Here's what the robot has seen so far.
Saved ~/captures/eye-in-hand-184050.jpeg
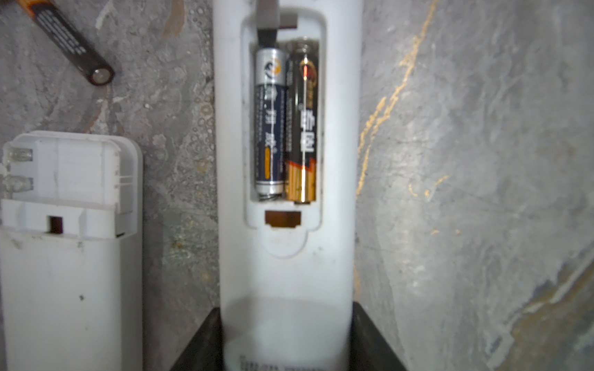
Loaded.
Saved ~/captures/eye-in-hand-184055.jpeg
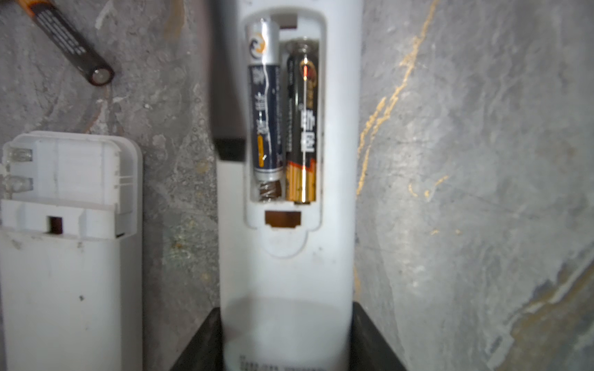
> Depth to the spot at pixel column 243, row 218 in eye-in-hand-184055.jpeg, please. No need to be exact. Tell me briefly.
Estimated at 8 cm.
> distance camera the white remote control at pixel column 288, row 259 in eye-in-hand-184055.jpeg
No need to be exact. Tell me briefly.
Approximately 8 cm.
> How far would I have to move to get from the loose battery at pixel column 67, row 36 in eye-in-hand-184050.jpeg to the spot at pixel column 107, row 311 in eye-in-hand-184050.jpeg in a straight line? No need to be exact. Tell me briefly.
That's roughly 10 cm.
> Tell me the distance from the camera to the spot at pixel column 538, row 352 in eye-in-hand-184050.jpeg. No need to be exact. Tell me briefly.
Maybe 10 cm.
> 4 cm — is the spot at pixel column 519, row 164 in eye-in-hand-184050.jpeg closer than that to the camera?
no
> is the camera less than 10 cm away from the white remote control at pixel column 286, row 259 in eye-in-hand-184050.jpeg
yes
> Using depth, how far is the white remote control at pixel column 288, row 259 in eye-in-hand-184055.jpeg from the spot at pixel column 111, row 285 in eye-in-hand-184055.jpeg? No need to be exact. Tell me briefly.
My estimate is 7 cm.
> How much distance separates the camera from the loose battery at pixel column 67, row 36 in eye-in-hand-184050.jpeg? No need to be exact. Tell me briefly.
Depth: 8 cm.
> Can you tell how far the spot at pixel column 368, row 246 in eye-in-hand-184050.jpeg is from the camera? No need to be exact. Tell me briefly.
Looks like 10 cm.
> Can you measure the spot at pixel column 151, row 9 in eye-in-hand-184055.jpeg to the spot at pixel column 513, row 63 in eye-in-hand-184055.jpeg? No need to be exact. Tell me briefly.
They're about 14 cm apart.
